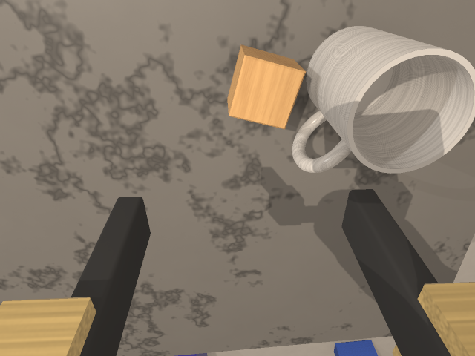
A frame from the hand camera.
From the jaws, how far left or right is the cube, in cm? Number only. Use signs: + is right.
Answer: 2.0
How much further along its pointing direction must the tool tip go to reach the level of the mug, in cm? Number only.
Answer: 14.3
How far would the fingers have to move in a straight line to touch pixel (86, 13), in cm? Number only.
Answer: 20.6
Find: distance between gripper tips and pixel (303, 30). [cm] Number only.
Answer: 18.4
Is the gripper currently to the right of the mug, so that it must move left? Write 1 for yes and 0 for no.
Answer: 0
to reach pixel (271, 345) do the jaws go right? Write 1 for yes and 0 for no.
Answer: 1
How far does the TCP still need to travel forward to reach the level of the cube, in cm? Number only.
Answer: 12.6
